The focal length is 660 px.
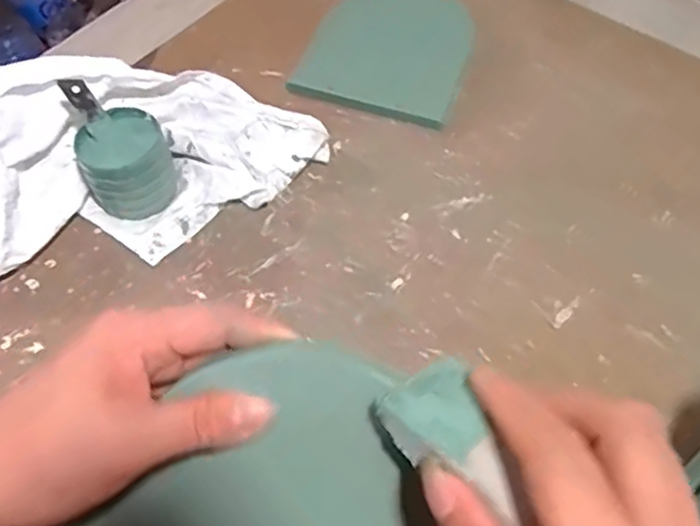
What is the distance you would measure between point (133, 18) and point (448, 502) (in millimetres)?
658

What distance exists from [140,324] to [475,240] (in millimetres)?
345

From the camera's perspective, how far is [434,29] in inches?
25.13

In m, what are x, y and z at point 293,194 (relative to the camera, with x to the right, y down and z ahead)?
(-0.047, -0.057, 0.550)

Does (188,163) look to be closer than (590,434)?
No

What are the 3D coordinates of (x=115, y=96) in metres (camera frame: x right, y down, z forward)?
(-0.197, -0.140, 0.556)

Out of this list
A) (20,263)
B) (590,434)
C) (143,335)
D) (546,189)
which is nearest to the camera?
(590,434)

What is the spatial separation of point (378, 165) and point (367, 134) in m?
0.037

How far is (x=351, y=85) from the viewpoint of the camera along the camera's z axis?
61.4 cm

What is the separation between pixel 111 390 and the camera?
230 mm

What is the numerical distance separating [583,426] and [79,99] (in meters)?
0.440

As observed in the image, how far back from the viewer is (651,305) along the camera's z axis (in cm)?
49.4

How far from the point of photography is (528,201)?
21.68 inches

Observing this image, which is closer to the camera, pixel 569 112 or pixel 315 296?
pixel 315 296

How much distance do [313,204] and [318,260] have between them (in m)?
0.055

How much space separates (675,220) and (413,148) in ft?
0.733

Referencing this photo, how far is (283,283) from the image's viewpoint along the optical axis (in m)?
0.509

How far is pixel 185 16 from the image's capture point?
28.76 inches

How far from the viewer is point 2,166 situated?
48.8cm

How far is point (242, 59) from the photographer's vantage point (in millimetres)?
648

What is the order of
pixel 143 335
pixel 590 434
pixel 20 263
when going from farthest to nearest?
1. pixel 20 263
2. pixel 143 335
3. pixel 590 434

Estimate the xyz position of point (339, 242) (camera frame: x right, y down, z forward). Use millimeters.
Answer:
(-8, -16, 526)
